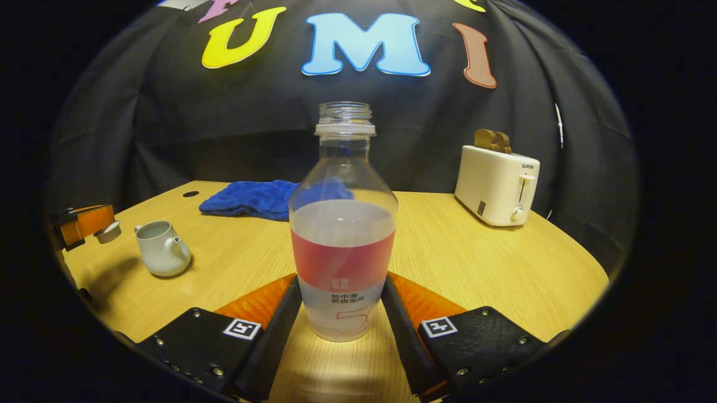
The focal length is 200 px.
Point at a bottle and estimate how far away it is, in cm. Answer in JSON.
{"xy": [342, 202], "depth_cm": 8.8}
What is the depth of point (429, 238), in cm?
30.1
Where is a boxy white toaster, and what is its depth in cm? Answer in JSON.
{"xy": [496, 180], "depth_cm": 28.6}
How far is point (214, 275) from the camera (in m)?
0.200
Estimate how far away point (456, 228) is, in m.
0.327
